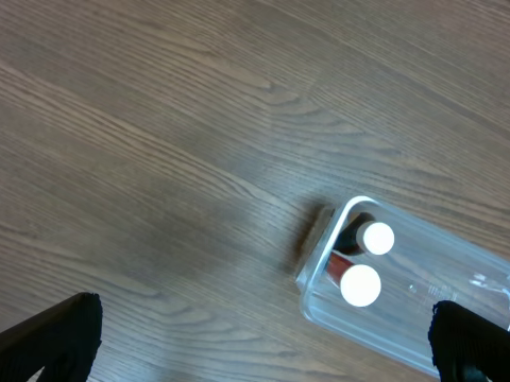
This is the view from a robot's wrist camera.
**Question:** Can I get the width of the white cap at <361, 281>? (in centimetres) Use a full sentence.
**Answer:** For the white cap at <361, 281>, the width is 3.4cm.

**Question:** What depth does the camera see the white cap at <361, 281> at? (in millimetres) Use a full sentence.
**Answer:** The z-distance from the camera to the white cap at <361, 281> is 284mm.

